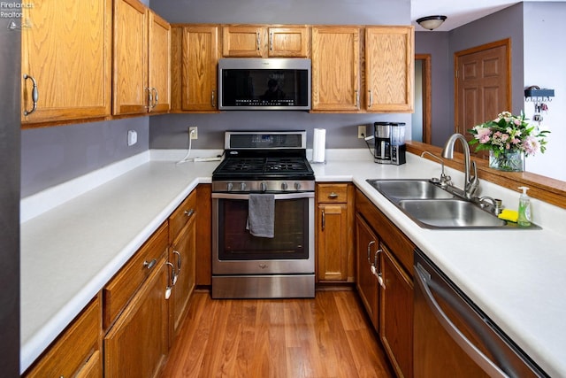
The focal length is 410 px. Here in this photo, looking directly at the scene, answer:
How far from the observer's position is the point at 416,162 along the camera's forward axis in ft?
10.1

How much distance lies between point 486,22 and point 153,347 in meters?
4.81

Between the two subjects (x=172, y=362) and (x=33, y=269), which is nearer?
(x=33, y=269)

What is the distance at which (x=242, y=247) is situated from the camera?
2.82m

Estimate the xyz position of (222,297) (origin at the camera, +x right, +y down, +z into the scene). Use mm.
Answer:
(-416, 741, 2848)

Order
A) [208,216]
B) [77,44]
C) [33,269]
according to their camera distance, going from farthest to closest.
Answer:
[208,216]
[77,44]
[33,269]

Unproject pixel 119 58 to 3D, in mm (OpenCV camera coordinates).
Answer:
(-775, -618, 1970)

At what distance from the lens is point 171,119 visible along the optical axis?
3.44m

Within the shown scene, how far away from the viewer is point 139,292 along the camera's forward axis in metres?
1.49

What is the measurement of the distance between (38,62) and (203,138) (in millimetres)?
2250

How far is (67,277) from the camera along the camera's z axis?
111 centimetres

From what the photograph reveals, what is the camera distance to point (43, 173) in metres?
1.82

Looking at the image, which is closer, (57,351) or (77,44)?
(57,351)

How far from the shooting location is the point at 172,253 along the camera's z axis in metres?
2.04

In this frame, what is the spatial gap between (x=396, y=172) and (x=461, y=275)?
1.86 m

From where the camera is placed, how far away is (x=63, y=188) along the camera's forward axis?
6.51 feet

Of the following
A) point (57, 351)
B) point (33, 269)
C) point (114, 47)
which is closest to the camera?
point (57, 351)

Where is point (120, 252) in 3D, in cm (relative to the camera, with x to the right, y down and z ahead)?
(-50, 20, 129)

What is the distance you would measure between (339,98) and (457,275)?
2219 millimetres

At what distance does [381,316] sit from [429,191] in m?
0.82

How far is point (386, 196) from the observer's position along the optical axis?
2141 millimetres

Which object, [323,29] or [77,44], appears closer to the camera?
[77,44]

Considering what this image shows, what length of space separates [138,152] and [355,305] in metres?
1.97
